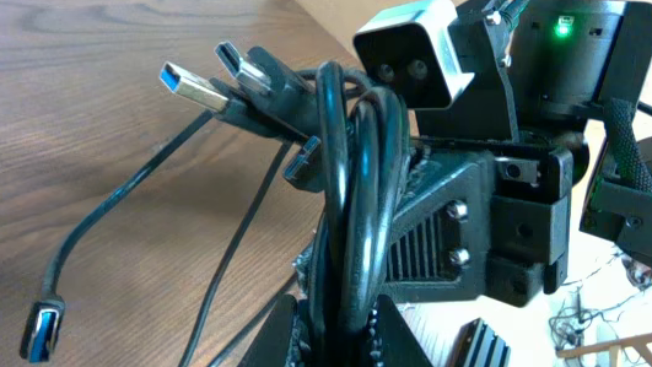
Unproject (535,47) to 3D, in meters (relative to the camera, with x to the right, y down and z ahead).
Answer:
(0.108, -0.070, 0.200)

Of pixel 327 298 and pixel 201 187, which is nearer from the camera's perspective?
pixel 327 298

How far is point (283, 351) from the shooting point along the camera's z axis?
6.6 cm

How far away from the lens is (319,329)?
0.251ft

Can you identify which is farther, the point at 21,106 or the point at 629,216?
the point at 21,106

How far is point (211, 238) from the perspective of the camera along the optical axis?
434 millimetres

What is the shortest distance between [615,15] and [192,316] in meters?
0.38

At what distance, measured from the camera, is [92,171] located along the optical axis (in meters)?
0.41

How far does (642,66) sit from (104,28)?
1.950 ft

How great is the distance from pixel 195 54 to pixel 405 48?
51.5cm

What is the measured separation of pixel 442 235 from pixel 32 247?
34.8 cm

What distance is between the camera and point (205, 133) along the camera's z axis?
0.52m

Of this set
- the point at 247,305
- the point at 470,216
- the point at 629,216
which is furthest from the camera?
the point at 247,305

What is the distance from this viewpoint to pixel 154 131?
480mm

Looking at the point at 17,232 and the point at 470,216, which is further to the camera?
the point at 17,232

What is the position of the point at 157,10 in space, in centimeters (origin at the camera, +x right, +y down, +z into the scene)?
(-26.2, -27.0, 62.2)

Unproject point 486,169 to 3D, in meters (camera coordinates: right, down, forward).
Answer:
(0.066, -0.006, 0.161)

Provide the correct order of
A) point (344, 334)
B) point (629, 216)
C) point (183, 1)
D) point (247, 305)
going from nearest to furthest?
point (344, 334)
point (629, 216)
point (247, 305)
point (183, 1)

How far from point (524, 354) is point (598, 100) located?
1.713 ft

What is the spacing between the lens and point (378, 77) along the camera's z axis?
0.19 meters

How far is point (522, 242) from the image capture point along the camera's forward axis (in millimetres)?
162

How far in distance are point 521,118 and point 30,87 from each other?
0.48 meters

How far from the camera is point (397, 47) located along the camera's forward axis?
169 mm
